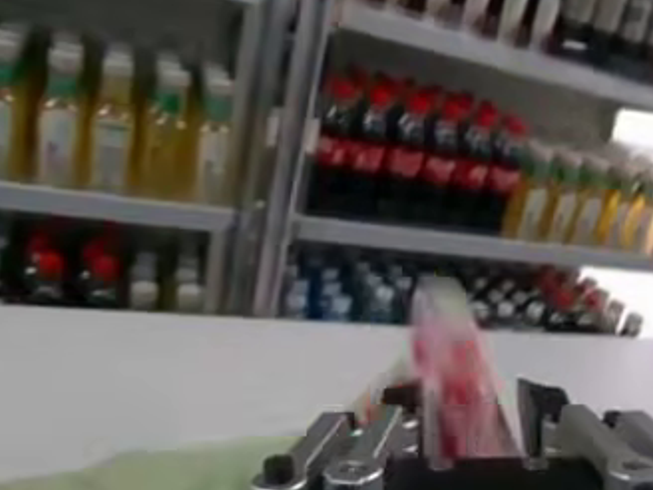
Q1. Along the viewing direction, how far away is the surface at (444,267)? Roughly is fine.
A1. The distance from the camera to the surface at (444,267) is 147 centimetres.

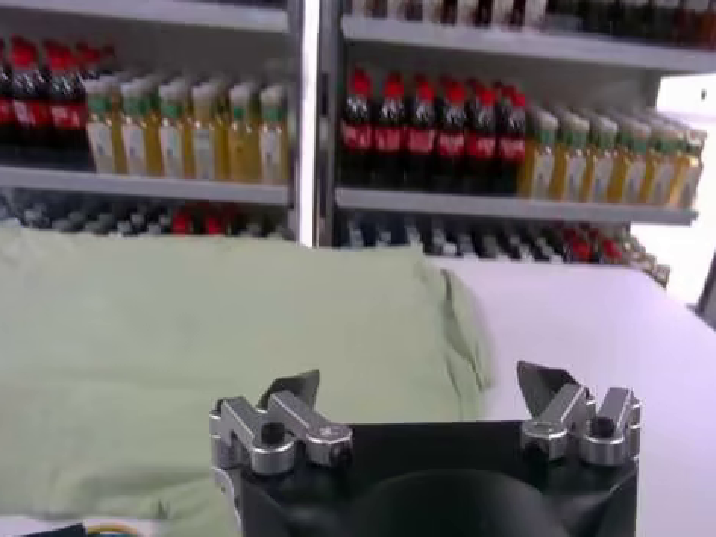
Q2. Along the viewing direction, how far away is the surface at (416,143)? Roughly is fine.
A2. The distance from the camera to the surface at (416,143) is 80 centimetres.

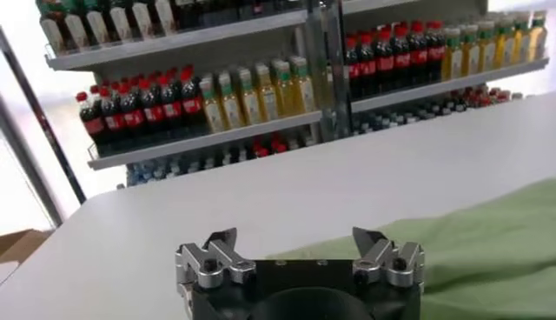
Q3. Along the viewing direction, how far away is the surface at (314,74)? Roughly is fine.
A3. The distance from the camera to the surface at (314,74) is 106 centimetres.

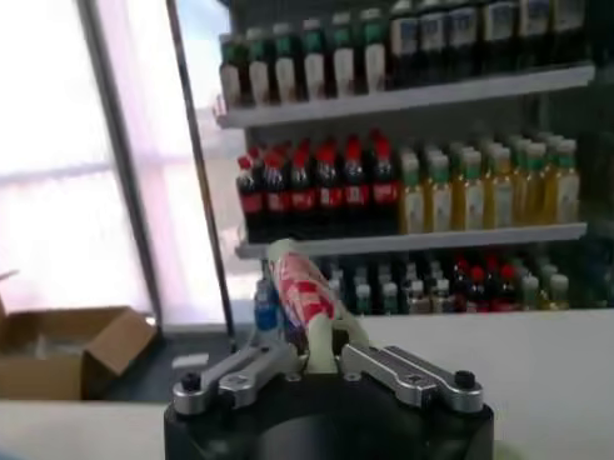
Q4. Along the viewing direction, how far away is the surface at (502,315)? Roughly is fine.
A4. The distance from the camera to the surface at (502,315) is 56 centimetres.

